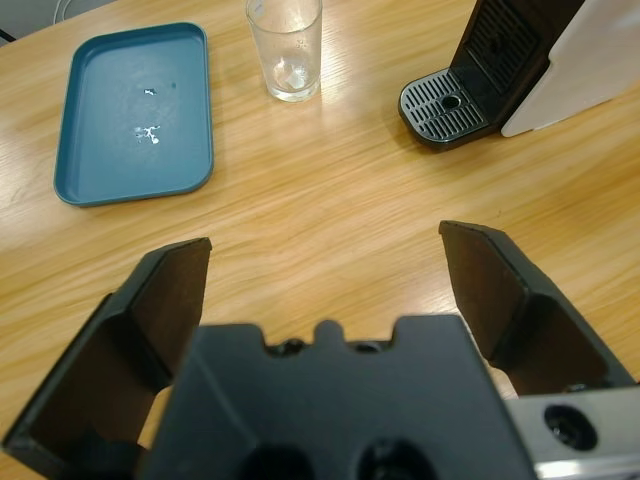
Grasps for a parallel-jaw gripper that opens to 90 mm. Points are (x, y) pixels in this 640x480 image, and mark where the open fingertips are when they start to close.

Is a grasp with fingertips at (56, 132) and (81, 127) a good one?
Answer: Yes

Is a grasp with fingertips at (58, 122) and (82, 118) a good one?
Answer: Yes

